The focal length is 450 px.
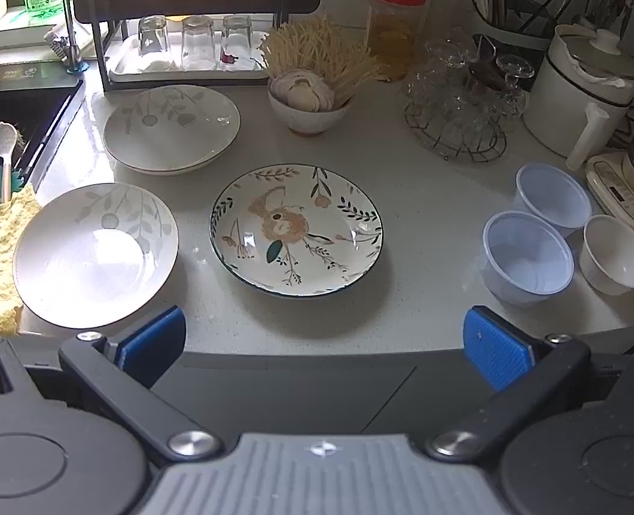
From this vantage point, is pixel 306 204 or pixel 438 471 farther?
pixel 306 204

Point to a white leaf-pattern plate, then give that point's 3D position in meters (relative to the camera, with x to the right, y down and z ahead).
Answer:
(95,253), at (-0.245, 0.000, 0.455)

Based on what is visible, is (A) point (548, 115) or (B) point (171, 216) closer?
(B) point (171, 216)

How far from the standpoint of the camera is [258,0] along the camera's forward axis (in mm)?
592

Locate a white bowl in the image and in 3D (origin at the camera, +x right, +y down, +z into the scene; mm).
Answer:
[617,254], at (419, 8, 527)

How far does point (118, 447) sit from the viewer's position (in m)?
0.058

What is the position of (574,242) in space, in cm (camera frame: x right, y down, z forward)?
(35.7, -1.2, 55.1)

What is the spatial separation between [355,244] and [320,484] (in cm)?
44.4

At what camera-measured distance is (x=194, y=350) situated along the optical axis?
412 millimetres

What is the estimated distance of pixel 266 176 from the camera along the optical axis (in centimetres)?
52.3

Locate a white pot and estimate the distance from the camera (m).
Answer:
(587,94), 0.562 m

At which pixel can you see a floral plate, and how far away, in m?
[297,229], 0.501 m

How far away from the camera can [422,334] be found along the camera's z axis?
450 millimetres

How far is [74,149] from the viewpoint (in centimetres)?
55.0

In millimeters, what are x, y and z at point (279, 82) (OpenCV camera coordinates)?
(-49, -220, 536)

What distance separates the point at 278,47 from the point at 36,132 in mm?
469

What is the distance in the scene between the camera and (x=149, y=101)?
588 mm

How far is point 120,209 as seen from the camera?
47.9 centimetres

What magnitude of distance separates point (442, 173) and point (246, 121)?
0.289 m

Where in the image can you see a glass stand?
(459, 112)

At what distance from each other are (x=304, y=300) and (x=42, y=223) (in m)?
0.307

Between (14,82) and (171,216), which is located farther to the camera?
(14,82)
